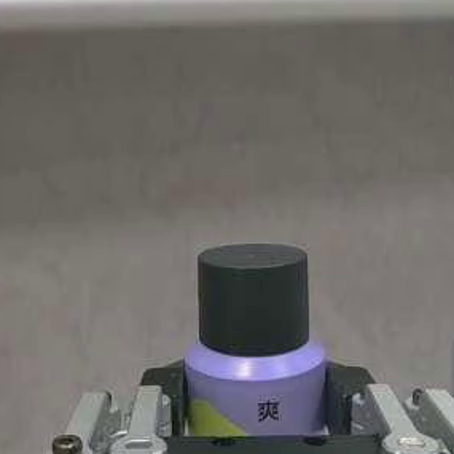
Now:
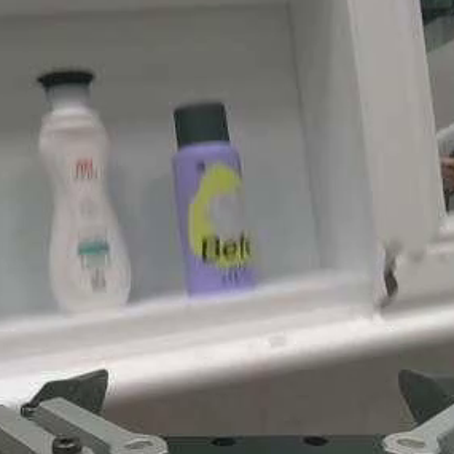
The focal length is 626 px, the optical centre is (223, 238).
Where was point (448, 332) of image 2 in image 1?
[306, 0]
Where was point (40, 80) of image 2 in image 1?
out of view
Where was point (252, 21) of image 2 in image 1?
out of view
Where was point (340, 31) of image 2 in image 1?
out of view
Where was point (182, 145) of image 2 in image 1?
out of view
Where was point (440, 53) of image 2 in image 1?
out of view
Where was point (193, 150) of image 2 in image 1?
out of view
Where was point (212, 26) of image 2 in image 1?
out of view
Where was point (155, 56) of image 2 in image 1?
out of view
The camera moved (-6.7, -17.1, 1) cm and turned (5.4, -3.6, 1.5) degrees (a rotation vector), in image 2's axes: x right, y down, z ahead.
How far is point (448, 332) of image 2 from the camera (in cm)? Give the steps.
In image 1: (306, 0)
Lens distortion: small
Corrected for the turn = (306, 0) rotated by (-5.4, 3.6, -1.5) degrees = (338, 61)
Disparity in y = 61 - 332 = -271 px
Pixels from centre = 61 - 238 = -177 px
Depth = (focal length × move down - pixels from centre × move ahead) / disparity = (626 × (-17.1) - (-177) × 1) / (-271) = (-10704.6 - (-177)) / (-271) = -10527.6 / (-271) = 38.8 cm
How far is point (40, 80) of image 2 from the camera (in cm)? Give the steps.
In image 1: out of view, so can't triangulate
Depth ≈ 39.6 cm
